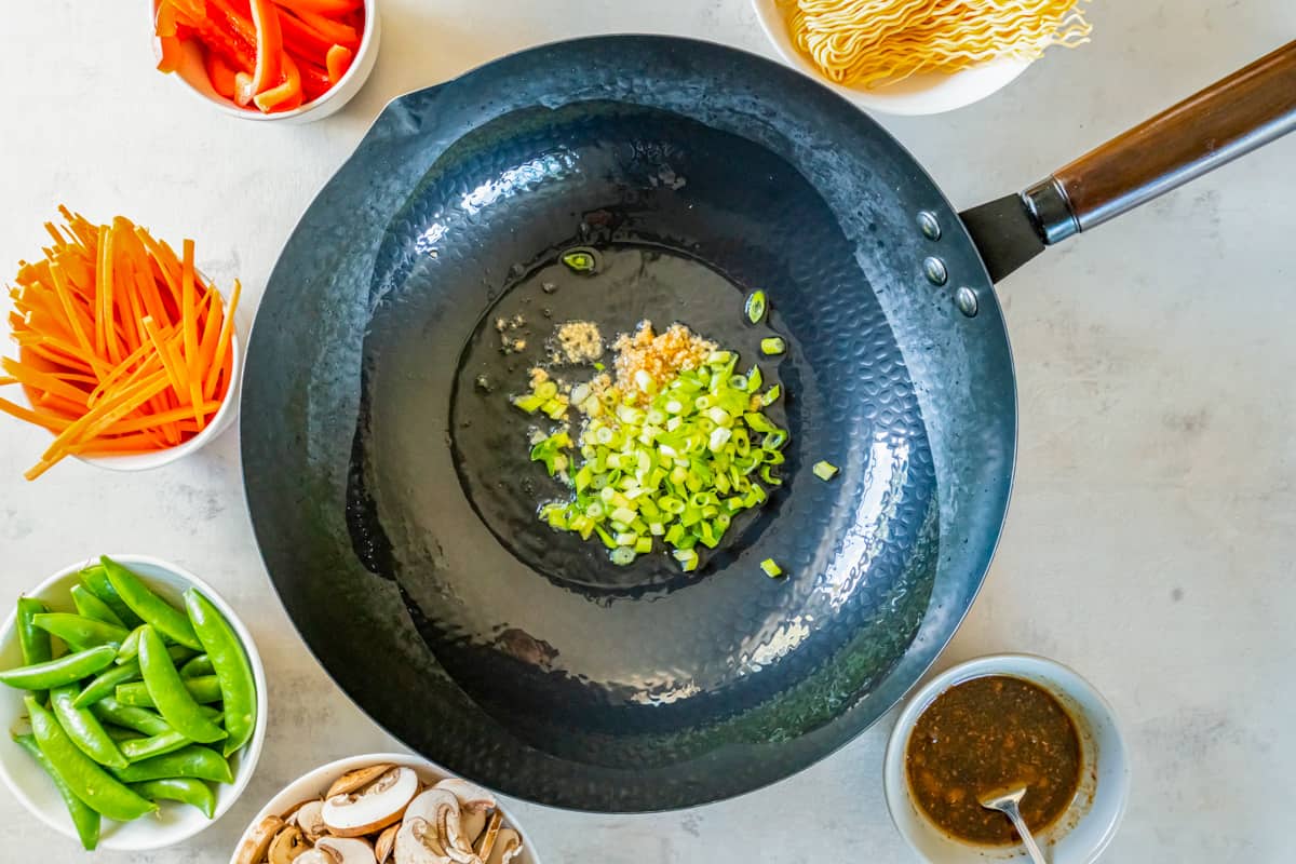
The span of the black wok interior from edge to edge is 34.8 cm.
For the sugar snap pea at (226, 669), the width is 1.5 cm.
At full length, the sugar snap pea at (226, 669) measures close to 7.0 cm.
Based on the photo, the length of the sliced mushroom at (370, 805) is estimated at 4.4 cm.
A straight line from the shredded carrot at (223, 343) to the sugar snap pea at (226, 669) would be 14.1 cm long.
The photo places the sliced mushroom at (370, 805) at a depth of 56.3 cm.
